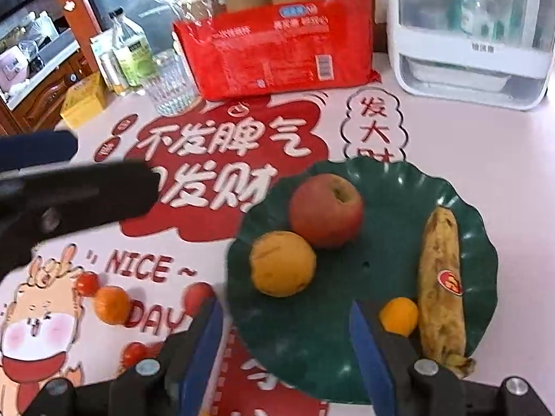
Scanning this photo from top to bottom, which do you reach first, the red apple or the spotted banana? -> the red apple
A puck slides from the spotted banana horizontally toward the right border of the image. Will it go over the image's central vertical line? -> no
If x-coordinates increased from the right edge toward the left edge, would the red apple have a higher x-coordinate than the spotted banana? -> yes
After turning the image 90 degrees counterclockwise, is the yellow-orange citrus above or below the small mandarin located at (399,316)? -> below
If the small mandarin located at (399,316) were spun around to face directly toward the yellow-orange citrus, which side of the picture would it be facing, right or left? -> left
